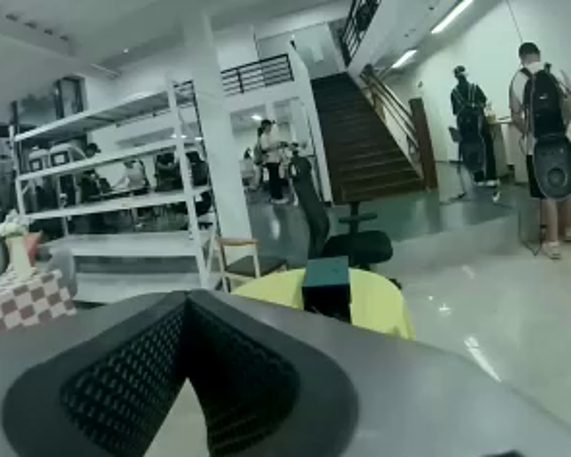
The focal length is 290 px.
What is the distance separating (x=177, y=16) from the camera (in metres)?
2.001

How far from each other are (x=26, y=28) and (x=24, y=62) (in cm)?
85.1

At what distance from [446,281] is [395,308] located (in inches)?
66.89

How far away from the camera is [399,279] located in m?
2.462

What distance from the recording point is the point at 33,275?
1.186m

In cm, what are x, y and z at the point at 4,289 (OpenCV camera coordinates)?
(-125.1, 38.5, 99.7)

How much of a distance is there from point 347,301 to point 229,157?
1775 millimetres

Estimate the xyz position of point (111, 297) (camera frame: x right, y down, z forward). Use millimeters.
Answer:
(-1504, 699, 2378)

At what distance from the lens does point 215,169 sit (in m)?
2.369

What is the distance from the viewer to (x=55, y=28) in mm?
1692

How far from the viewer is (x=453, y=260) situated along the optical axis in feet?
8.574

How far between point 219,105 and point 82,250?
1.800 m

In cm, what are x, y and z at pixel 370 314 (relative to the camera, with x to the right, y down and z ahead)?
(24.6, 24.8, 88.6)

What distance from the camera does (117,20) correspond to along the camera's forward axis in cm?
197.4

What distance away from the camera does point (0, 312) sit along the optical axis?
3.129 ft

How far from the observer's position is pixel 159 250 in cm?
215.3
